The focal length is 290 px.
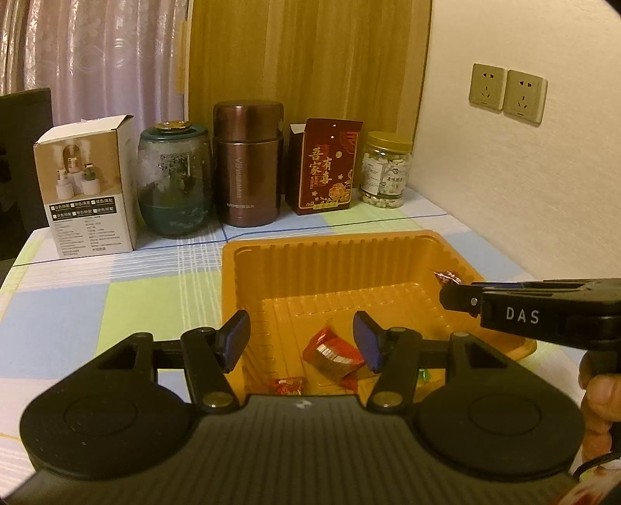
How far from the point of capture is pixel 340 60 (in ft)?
1.52

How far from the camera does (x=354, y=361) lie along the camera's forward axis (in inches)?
9.07

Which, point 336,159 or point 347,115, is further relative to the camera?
point 347,115

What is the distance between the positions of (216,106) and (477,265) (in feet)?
1.56

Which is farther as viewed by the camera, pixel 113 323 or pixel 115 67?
pixel 115 67

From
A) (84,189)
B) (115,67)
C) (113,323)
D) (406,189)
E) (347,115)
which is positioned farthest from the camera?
(115,67)

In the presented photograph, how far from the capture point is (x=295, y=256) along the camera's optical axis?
0.32 metres

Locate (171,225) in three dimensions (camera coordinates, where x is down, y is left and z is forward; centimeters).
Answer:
(-3.0, 19.4, 39.5)

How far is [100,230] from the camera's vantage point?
33.4cm

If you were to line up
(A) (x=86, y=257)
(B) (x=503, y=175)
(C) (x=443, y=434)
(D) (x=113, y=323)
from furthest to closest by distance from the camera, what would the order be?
(B) (x=503, y=175)
(A) (x=86, y=257)
(D) (x=113, y=323)
(C) (x=443, y=434)

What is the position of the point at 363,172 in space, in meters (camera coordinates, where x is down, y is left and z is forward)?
(-0.146, -0.119, 0.553)

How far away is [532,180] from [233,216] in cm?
51.5

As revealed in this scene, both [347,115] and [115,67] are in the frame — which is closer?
[347,115]

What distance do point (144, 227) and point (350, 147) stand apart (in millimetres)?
370

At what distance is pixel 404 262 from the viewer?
0.35 m

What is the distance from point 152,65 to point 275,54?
883mm

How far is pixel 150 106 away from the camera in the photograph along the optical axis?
100.8cm

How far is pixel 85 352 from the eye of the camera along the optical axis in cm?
21.9

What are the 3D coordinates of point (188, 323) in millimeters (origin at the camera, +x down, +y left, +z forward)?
(81, 121, 282)

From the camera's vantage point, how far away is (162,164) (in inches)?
13.81

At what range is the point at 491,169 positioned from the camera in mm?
455

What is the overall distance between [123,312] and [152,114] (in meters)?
1.09

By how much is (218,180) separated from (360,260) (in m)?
0.25
